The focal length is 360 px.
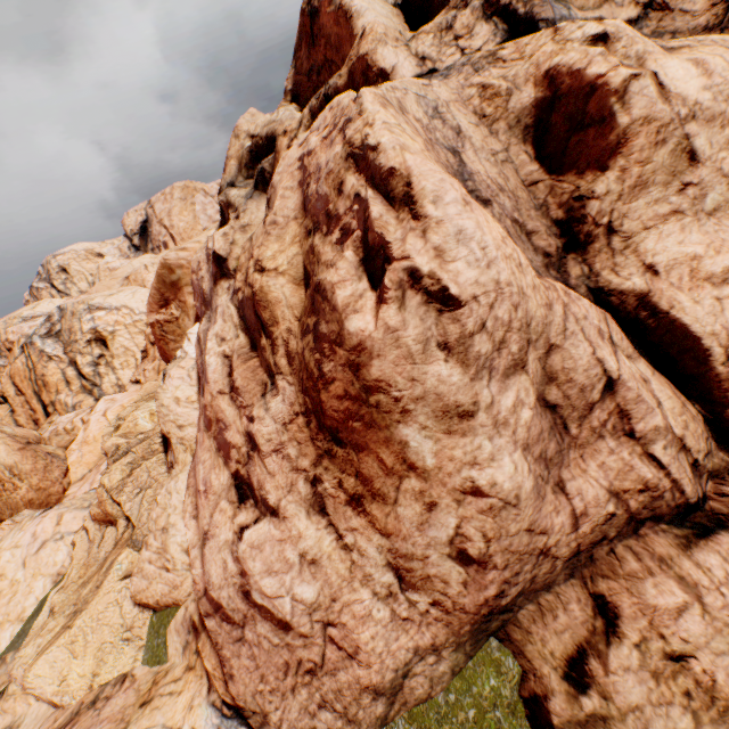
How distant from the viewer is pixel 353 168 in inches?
136

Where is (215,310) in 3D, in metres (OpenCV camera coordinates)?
(-2.47, -0.90, 6.07)

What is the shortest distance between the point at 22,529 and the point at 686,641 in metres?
16.7

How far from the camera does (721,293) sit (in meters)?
3.50

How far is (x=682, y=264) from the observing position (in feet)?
11.8

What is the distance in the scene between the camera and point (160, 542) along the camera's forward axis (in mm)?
6488

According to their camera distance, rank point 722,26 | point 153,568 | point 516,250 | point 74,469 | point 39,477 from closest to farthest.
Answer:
point 516,250 → point 722,26 → point 153,568 → point 39,477 → point 74,469

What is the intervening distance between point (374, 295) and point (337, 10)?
6.56m

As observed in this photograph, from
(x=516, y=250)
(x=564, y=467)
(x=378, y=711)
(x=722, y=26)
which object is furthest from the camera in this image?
(x=722, y=26)

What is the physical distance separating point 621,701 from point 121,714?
6773 millimetres

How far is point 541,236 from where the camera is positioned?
13.0 feet

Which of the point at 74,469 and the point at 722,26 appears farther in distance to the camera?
the point at 74,469

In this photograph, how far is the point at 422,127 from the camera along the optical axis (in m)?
3.84

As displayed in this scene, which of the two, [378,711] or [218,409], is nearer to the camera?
[378,711]

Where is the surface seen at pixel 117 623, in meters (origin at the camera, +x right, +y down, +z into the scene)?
(-4.60, 4.83, 6.80)

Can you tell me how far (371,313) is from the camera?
10.0 feet

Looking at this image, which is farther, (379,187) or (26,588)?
(26,588)

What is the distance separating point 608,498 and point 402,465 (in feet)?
6.50

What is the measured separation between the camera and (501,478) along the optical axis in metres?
3.05

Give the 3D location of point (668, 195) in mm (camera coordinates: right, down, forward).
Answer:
(3048, -1699, 3660)

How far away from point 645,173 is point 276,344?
166 inches

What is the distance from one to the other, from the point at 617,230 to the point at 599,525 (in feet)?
9.65

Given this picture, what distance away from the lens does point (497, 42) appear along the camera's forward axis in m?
4.62
